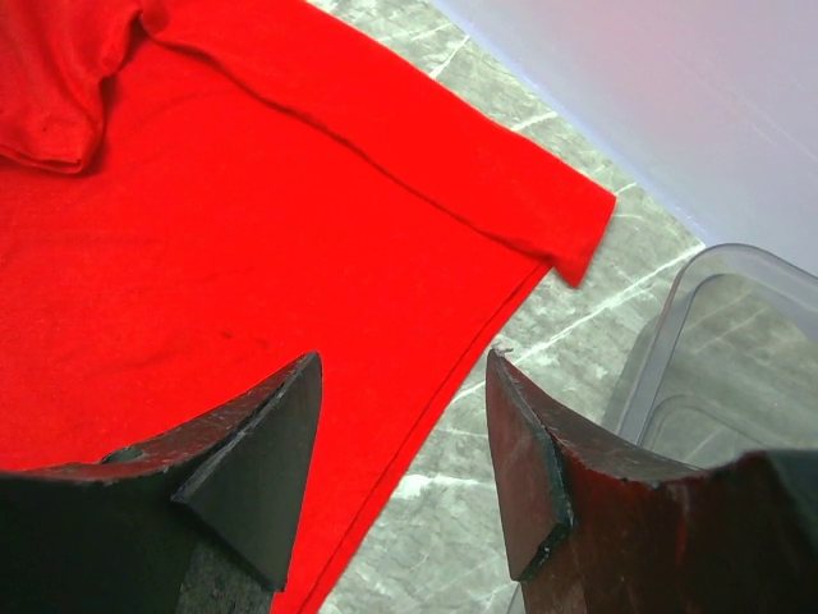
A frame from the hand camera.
**Question:** Say whether the red cloth at <269, 195> is less than 10 cm from the pincer tips. True or false?
**Answer:** False.

